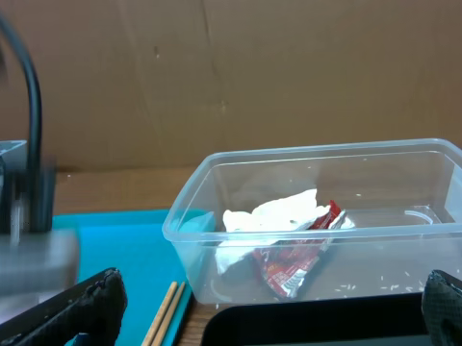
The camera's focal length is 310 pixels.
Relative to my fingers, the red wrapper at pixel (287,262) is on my right.
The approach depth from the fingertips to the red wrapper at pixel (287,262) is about 0.154 m.
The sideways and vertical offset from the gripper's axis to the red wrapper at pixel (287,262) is 0.013 m to the right and 0.124 m down.
